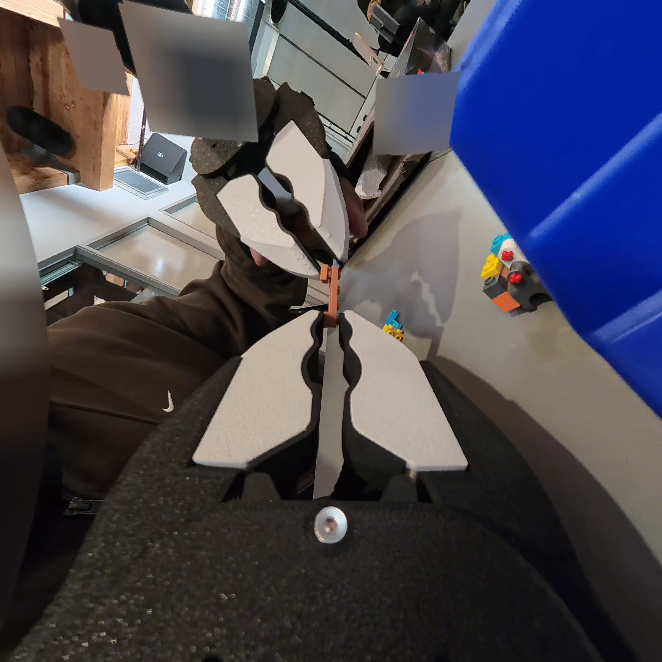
The depth of the spot at (146, 151) is 3484 millimetres.
By my estimate, the spot at (570, 495) is 90 millimetres from the camera.
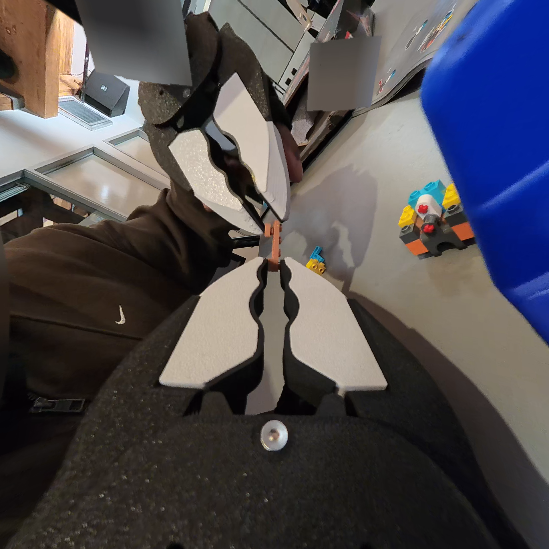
The depth of the spot at (377, 361) is 71 millimetres.
By my estimate, the spot at (545, 473) is 71 millimetres from the camera.
